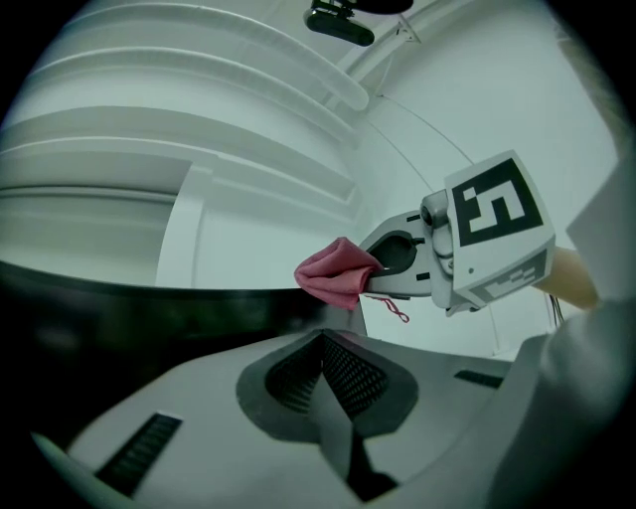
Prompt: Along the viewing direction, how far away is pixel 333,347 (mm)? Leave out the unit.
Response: 88

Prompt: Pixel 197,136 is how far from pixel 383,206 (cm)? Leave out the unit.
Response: 102.4

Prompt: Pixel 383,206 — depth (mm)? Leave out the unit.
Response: 842

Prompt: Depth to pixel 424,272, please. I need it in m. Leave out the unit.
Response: 0.126

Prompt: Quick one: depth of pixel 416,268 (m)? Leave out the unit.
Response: 0.132

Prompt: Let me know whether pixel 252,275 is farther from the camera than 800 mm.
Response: no

